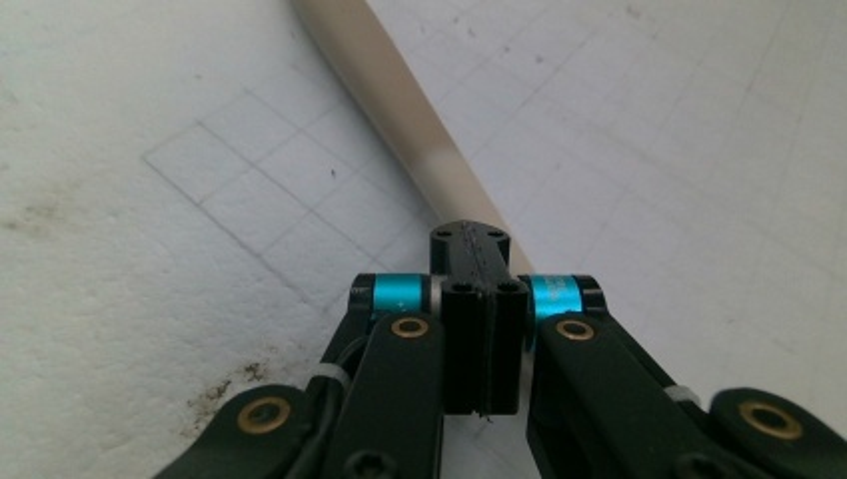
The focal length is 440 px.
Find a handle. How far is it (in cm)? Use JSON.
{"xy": [400, 110], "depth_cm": 13.5}
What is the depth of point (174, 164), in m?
0.126
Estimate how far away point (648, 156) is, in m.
0.161
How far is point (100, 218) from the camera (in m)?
0.114
